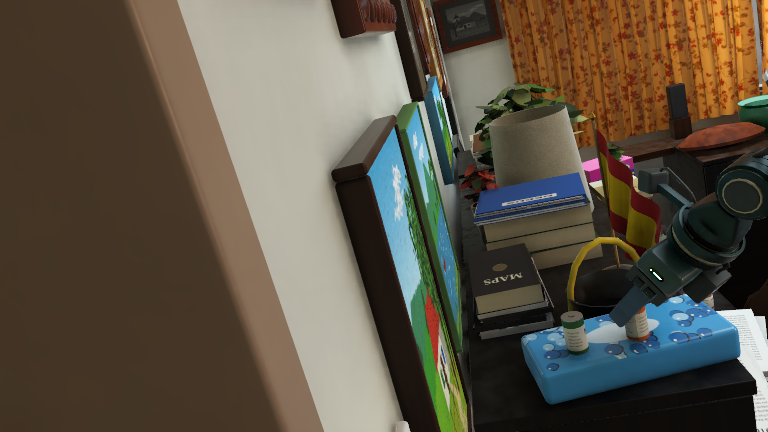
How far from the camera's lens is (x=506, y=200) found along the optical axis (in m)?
1.14

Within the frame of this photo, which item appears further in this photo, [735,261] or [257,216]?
[735,261]

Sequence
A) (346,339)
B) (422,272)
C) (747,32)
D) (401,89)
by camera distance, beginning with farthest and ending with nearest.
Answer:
(747,32), (401,89), (422,272), (346,339)

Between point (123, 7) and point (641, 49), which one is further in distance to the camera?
point (641, 49)

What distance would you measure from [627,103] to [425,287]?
2.88m

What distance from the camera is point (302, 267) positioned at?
0.30m

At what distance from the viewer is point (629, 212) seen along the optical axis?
2.933ft

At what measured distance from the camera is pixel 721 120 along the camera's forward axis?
3152 millimetres

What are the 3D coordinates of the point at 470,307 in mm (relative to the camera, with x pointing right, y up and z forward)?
(150, -158, 1042)

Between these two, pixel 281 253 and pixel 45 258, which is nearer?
pixel 45 258

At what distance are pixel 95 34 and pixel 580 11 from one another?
3.12 metres

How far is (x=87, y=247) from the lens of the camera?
20.1cm

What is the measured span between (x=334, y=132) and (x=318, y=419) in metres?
0.23

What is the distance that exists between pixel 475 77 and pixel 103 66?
3.17 meters

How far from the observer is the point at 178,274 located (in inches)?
7.90

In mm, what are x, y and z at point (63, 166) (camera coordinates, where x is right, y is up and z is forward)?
(-103, 16, 193)

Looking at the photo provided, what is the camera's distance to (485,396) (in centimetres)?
78.6

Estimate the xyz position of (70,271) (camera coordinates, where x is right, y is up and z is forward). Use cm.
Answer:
(-10.6, -1.9, 20.5)

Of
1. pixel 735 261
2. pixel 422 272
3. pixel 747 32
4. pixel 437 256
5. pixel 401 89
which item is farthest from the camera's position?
pixel 747 32

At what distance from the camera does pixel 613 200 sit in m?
0.93

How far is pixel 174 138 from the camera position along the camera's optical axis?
187 mm

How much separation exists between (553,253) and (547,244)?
2.0 centimetres

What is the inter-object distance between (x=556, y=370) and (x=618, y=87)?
2.64 metres
